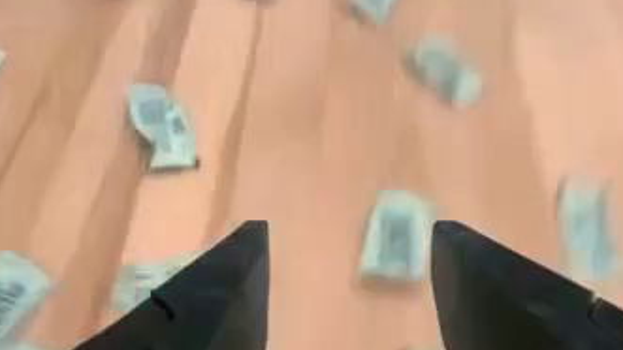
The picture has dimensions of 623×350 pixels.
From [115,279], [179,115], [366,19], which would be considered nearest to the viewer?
[115,279]

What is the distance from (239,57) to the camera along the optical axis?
392mm

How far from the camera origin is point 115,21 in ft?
1.28

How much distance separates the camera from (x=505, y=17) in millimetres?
465

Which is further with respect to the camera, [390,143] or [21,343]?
[390,143]

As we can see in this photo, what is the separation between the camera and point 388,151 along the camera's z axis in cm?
37.0

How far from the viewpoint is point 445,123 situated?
0.39m

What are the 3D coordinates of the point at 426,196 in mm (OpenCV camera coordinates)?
(65, 12, 356)

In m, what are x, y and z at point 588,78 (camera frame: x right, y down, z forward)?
(0.199, -0.070, 0.442)

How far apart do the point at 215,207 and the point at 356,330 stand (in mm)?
96

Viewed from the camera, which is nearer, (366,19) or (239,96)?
(239,96)

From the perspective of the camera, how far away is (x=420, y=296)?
0.32m

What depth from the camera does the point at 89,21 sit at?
38.6cm

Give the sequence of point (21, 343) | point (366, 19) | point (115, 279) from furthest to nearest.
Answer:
point (366, 19), point (115, 279), point (21, 343)

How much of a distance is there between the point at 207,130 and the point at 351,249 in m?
0.11

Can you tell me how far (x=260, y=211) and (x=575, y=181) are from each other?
0.20 m

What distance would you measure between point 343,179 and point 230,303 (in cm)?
28.0

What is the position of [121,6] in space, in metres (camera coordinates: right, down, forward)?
(-0.128, -0.113, 0.399)

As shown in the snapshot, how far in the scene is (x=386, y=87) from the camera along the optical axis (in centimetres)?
40.0

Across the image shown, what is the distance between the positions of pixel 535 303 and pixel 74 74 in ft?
1.11

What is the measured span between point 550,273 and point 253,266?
1.60 inches

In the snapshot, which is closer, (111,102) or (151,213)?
(151,213)

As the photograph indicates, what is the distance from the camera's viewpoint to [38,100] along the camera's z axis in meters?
0.34
